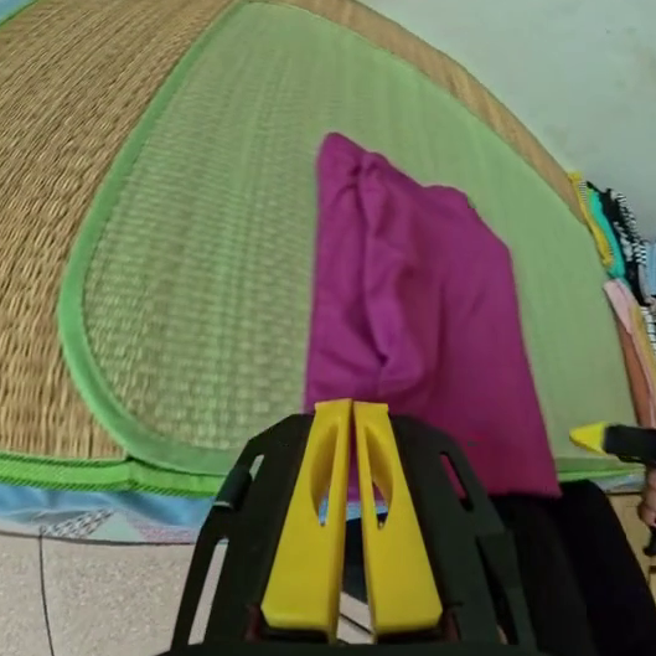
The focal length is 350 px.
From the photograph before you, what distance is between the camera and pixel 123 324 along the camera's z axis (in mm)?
200

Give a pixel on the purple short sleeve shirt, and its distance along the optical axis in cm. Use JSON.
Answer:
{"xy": [418, 308], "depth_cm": 28.8}

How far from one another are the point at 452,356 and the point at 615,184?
1507 millimetres

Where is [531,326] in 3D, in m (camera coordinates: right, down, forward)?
(0.305, -0.015, 0.477)

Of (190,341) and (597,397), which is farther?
(597,397)

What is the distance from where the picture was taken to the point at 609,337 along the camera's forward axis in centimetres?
75.4

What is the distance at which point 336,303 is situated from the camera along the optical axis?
0.867 ft

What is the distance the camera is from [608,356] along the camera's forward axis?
0.699 meters

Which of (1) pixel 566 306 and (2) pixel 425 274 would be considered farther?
(1) pixel 566 306

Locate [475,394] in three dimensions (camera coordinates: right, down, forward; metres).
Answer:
(0.138, 0.058, 0.303)

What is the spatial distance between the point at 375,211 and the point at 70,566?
0.855m

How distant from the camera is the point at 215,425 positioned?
7.86 inches

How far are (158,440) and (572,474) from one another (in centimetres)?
54.0

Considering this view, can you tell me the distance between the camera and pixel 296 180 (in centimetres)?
34.0

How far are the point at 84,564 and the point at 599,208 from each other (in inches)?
73.63

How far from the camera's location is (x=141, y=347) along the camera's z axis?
0.652 feet

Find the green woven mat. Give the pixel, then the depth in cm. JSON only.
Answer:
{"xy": [212, 221], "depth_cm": 27.0}

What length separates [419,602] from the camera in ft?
0.170
